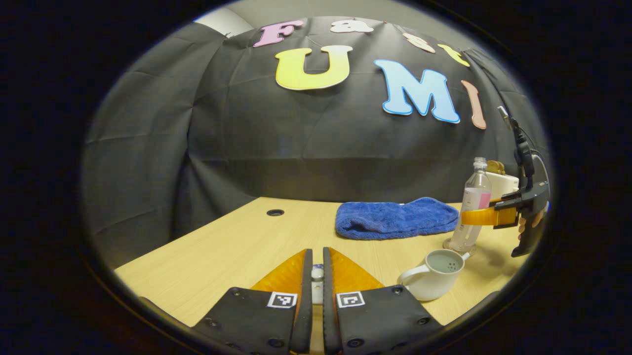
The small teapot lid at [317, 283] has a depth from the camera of 8.3 cm.
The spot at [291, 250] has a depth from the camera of 28.7 cm.
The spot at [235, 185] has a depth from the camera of 65.6 cm.
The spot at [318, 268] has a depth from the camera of 9.9 cm.
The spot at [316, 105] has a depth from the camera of 54.1 cm.
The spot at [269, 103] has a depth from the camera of 54.5 cm.
